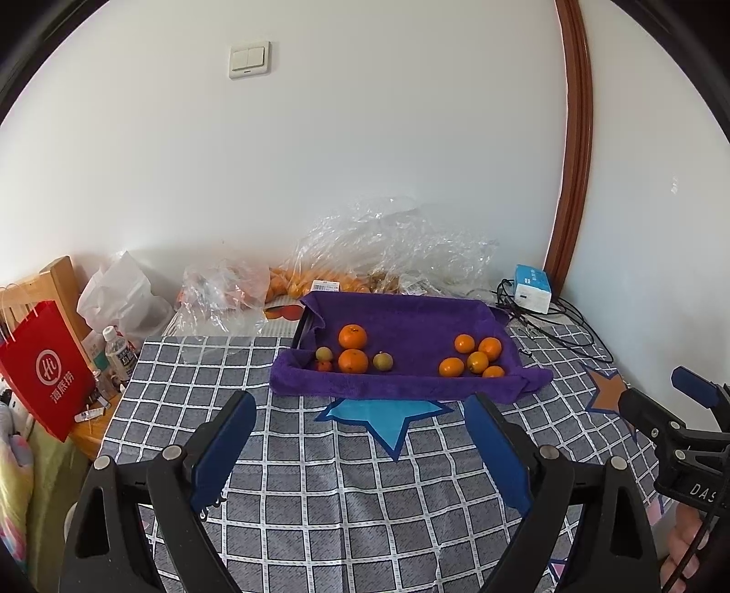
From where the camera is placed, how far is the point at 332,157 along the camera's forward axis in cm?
51.2

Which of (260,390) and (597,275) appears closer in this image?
(260,390)

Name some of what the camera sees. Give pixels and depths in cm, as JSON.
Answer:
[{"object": "purple tray", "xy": [411, 315], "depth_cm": 51.6}, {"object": "fruits", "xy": [352, 361], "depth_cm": 37.8}]

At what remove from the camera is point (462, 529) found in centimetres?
20.8

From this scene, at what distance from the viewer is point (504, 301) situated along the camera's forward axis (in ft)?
1.859

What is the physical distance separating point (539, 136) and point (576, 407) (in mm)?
630

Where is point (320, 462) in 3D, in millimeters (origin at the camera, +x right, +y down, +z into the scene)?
(-44, 160, 278)

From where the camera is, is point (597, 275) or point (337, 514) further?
point (597, 275)

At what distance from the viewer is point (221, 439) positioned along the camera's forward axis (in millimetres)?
78

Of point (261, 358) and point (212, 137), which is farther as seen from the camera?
point (212, 137)

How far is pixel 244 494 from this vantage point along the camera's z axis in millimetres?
233

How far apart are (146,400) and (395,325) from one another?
1.413 feet

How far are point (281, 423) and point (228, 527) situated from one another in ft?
0.484

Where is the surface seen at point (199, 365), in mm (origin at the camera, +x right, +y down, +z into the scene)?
(-253, 75, 384)

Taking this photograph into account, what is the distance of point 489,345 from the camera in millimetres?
407

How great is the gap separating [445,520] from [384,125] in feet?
2.154

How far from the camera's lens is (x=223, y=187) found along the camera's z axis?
0.513m

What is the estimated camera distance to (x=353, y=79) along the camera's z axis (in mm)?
418
